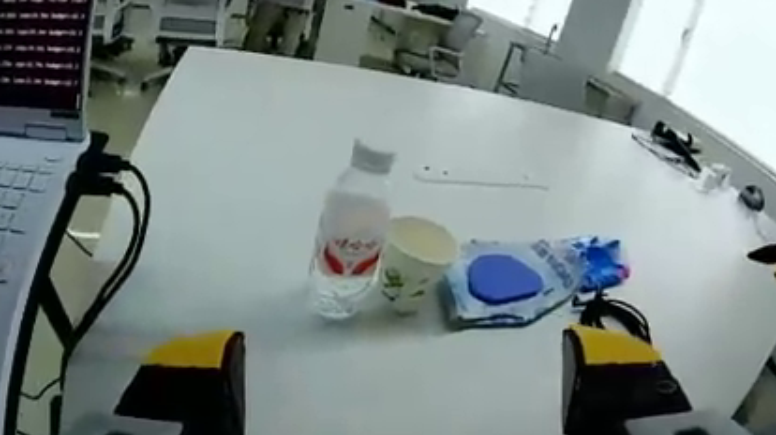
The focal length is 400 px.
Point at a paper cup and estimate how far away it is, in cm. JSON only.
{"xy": [417, 263], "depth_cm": 34.4}
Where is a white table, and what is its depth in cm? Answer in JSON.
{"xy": [411, 428], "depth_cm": 26.9}
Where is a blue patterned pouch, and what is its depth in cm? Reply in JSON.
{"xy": [595, 263], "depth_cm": 54.7}
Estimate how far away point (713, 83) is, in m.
2.078
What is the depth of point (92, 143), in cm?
22.8
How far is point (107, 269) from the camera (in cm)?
30.0
